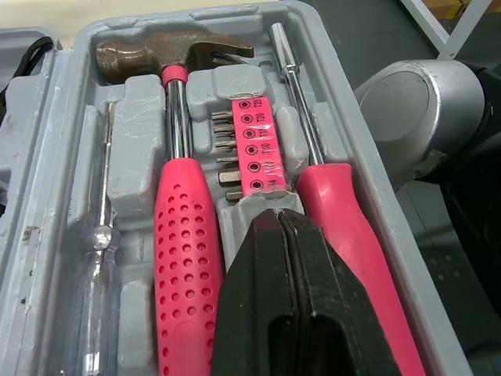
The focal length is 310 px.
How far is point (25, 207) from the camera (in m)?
0.102
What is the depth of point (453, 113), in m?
0.206
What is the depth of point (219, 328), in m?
0.057
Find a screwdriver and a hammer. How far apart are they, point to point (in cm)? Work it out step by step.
Screwdriver: pixel (324, 187), depth ≈ 10.5 cm
Hammer: pixel (189, 274), depth ≈ 9.3 cm
Offset in the image plane ≈ 5.1 cm
Depth offset = 10.5 - 9.3 = 1.2 cm
Distance = √(offset in the image plane² + depth offset²) = √(5.1² + 1.2²) = 5.2 cm
